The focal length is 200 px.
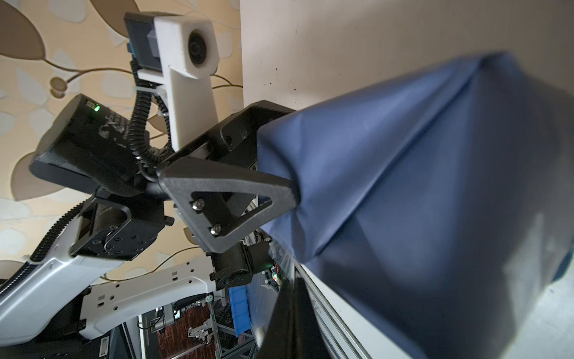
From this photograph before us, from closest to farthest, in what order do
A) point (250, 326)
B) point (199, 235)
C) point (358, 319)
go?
point (199, 235)
point (358, 319)
point (250, 326)

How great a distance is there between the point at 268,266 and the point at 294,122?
43.9cm

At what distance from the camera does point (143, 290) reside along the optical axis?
13.59 inches

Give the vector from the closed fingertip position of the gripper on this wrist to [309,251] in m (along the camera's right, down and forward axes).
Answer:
(0.008, -0.016, 0.001)

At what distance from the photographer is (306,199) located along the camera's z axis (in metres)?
0.10

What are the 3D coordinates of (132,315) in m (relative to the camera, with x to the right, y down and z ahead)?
(-0.274, 0.223, 0.338)

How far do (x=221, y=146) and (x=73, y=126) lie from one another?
10.5 centimetres

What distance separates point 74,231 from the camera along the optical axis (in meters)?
0.22

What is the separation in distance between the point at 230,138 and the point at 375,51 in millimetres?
166

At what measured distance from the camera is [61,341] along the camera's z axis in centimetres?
28.6

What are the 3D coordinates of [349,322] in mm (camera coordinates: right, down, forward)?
(81, 202, 292)

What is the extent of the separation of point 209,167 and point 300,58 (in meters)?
0.27

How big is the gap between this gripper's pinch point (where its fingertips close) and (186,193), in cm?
8.0

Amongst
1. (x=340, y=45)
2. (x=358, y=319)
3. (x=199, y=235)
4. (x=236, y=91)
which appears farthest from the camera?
(x=236, y=91)

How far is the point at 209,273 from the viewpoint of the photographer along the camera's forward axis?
389 mm

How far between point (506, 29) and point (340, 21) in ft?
0.54

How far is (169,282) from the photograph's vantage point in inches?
14.29

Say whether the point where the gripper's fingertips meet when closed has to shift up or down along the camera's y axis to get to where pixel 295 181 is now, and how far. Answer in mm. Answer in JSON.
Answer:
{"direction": "up", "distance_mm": 47}

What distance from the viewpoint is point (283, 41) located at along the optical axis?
0.36 m

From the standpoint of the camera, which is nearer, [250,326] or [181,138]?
[181,138]

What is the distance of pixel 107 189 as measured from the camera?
0.17m

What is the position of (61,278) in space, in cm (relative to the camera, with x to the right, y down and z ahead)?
(-25.8, 10.8, 22.2)

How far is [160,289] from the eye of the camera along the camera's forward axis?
35.1 centimetres

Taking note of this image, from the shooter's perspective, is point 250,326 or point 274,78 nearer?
point 274,78

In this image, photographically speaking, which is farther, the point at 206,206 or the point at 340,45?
the point at 340,45

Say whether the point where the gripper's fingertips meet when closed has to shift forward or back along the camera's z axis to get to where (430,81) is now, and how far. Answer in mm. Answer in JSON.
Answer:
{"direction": "back", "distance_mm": 50}

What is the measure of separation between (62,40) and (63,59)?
0.04 metres
